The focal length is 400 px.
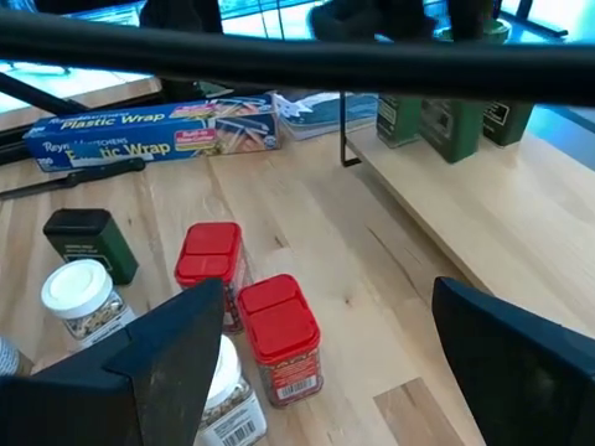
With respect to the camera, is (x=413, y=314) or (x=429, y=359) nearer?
(x=429, y=359)

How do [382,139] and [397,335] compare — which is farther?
[382,139]

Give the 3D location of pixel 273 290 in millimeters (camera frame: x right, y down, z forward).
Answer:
(-18, 49, 294)

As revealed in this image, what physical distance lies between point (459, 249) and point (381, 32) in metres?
0.199

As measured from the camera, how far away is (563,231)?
0.367 m

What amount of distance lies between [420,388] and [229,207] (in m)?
0.289

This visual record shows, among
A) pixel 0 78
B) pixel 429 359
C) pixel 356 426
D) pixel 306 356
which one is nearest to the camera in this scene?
pixel 306 356

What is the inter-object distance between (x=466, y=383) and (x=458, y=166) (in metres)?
0.392

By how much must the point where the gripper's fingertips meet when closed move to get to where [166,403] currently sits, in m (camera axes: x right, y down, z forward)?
(-0.033, 0.013, -0.039)

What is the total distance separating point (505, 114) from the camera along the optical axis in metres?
0.441

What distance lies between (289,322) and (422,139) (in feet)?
1.011

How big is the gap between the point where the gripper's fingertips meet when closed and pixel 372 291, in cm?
28.8

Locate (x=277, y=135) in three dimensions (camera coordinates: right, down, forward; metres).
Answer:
(-0.028, -0.119, 0.552)

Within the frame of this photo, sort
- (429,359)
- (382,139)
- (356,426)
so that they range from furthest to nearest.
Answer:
(382,139) > (429,359) > (356,426)

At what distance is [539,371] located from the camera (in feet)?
0.219

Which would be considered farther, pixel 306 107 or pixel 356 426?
pixel 306 107

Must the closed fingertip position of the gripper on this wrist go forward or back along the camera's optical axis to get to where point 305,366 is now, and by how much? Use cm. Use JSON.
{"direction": "forward", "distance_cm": 17.1}

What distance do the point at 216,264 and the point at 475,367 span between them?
9.97 inches

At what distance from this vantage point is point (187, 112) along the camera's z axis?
541 mm

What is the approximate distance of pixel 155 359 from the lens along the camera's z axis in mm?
65

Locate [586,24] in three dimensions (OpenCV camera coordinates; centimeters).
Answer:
(180.4, -124.1, 251.4)

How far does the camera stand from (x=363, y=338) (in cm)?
35.1

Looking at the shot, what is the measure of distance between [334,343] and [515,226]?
0.201 metres

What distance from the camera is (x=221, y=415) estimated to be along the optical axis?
0.775ft

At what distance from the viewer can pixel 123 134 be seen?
537 mm

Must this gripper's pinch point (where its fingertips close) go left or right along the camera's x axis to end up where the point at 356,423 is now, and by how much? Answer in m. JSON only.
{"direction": "right", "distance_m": 0.035}

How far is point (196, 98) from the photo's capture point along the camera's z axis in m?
0.634
